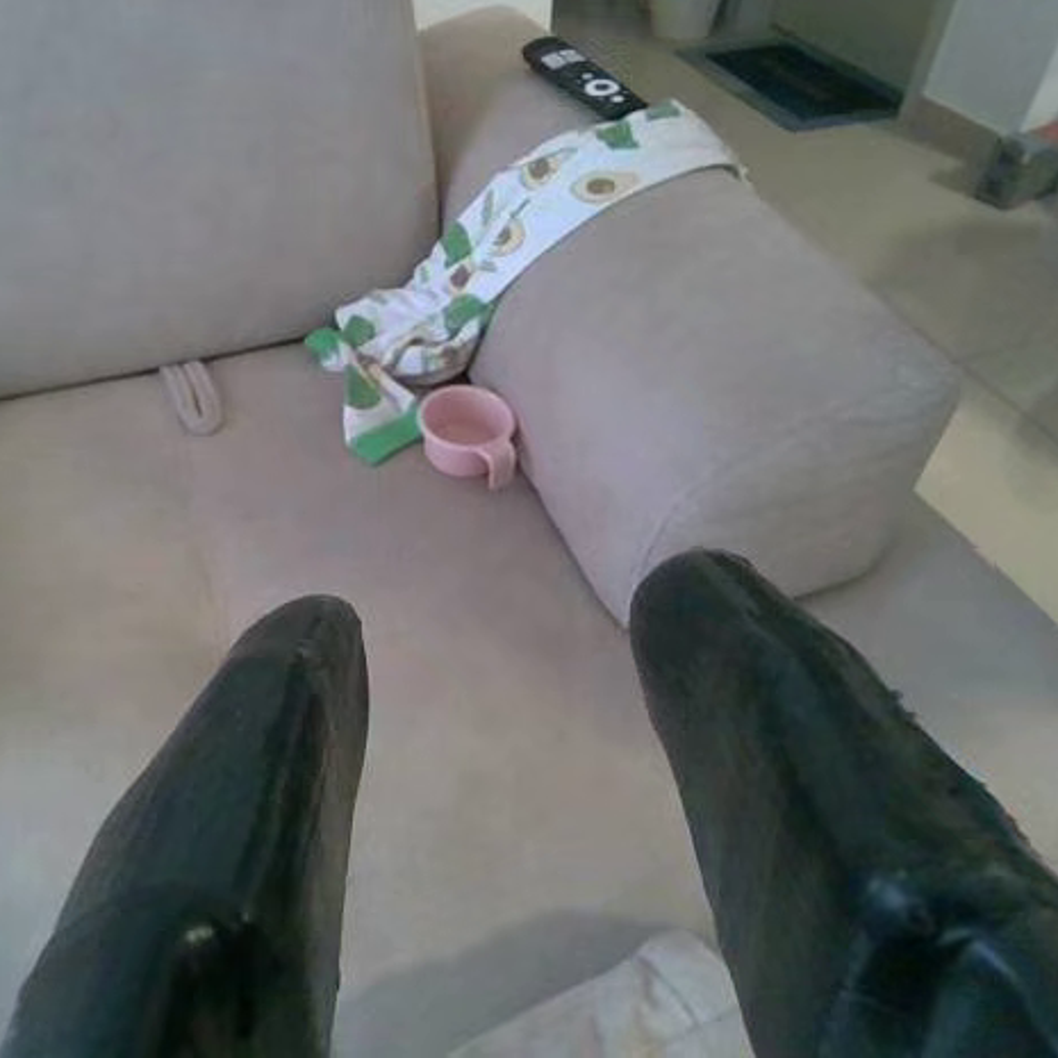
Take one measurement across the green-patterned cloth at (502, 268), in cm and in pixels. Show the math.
True size ~ 38.6 cm
Edges: (344, 402), (688, 112)
Size in pixels = sqrt((688 - 344)**2 + (402 - 112)**2) = 450 px
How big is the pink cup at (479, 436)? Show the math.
True size ~ 7.0 cm
Edges: (424, 436), (513, 436)
Size in pixels = 513 - 424 = 89 px
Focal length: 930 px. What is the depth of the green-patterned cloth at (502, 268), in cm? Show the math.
Depth = focal length * true size / size in pixels = 930 * 38.6 / 450 = 79.8 cm
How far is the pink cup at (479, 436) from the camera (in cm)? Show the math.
Depth = focal length * true size / size in pixels = 930 * 7.0 / 89 = 73.1 cm
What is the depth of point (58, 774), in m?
0.572
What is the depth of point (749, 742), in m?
0.075
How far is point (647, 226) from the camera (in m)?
0.711
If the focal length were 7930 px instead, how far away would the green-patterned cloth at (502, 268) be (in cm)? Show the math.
Depth = focal length * true size / size in pixels = 7930 * 38.6 / 450 = 680.2 cm
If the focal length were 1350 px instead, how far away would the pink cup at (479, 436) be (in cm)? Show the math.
Depth = focal length * true size / size in pixels = 1350 * 7.0 / 89 = 106.2 cm
